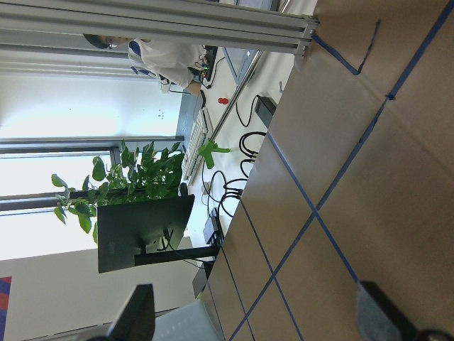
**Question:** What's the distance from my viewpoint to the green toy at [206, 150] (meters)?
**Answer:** 1.121 m

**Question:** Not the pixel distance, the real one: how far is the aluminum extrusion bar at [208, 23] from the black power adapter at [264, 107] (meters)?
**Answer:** 0.380 m

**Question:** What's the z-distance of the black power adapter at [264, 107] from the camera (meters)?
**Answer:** 0.866 m

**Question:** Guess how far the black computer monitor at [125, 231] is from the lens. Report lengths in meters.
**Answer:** 1.136 m

